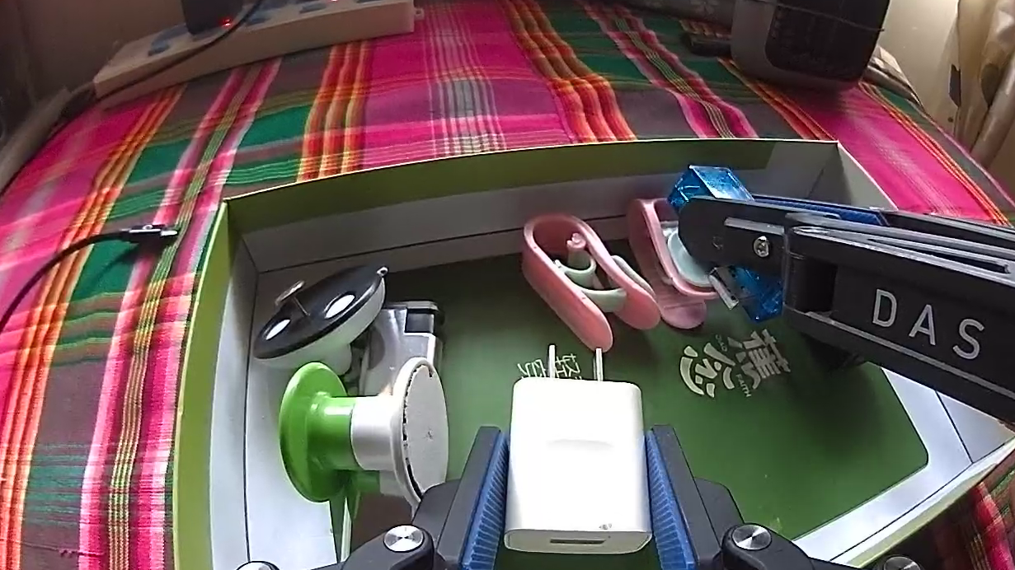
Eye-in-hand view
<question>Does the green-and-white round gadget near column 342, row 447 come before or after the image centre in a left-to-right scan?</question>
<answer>before</answer>
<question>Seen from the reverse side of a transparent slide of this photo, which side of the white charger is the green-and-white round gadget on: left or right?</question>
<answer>right</answer>
